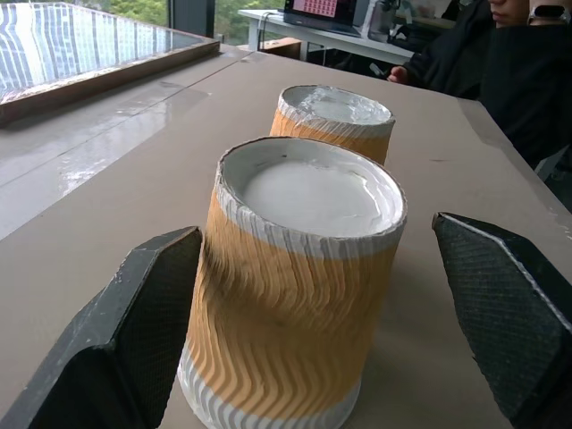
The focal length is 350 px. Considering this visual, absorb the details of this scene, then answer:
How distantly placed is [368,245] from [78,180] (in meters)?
0.209

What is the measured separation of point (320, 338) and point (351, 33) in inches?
54.67

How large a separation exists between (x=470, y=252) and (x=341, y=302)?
0.107 ft

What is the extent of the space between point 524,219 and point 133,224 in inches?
11.10

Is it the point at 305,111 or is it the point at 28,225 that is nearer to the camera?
the point at 305,111

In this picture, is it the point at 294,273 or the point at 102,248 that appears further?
the point at 102,248

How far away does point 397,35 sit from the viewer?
4.112 feet

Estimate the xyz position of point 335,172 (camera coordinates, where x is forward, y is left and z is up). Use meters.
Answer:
(0.114, -0.016, 0.014)

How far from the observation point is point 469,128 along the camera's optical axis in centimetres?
45.5

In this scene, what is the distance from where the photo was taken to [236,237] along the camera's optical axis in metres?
0.083

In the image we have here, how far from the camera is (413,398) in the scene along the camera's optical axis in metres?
0.130

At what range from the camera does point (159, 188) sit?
228 mm

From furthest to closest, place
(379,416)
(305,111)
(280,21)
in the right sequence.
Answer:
(280,21), (305,111), (379,416)

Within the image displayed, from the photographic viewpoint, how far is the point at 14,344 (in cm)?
12.7

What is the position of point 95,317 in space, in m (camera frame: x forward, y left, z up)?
(0.060, 0.033, -0.018)

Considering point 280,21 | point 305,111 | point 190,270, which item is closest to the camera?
point 190,270

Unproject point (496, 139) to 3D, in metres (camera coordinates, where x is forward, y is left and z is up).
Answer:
(0.432, -0.259, 0.094)

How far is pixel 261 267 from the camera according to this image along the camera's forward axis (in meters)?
0.081

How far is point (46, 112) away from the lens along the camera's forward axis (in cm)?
29.5

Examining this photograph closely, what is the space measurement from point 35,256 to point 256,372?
13.2 cm

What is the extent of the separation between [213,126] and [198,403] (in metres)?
0.261

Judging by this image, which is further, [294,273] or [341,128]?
[341,128]

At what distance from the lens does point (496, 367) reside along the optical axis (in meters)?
0.073
